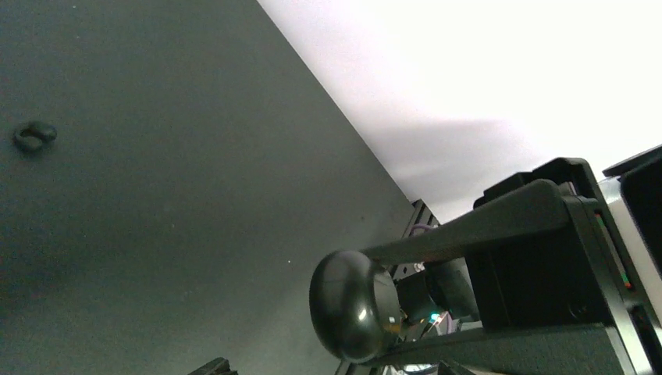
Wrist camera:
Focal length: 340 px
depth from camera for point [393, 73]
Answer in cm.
68.5 cm
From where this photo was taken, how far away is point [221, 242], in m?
0.348 m
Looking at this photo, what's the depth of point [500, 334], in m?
0.127 m
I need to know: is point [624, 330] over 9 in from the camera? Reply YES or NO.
NO
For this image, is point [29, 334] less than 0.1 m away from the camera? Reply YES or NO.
NO
